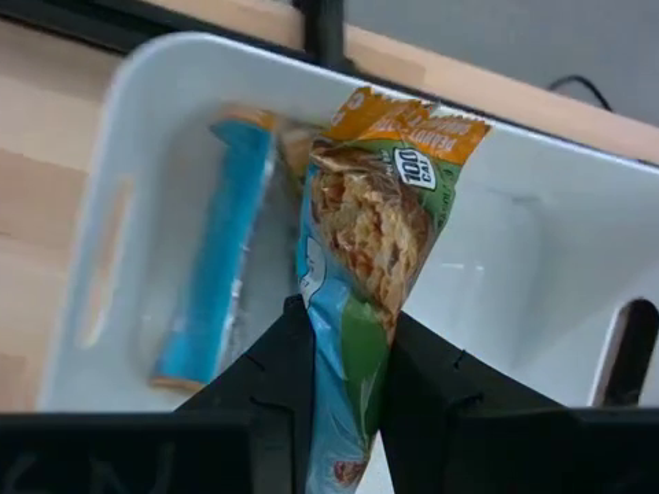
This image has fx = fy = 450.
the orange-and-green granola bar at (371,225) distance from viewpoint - 8 cm
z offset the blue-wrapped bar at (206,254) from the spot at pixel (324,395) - 9 cm
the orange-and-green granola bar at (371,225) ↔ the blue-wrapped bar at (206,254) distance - 11 cm
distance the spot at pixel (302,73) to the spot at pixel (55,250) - 14 cm
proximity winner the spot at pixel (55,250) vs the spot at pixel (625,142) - The spot at pixel (55,250)
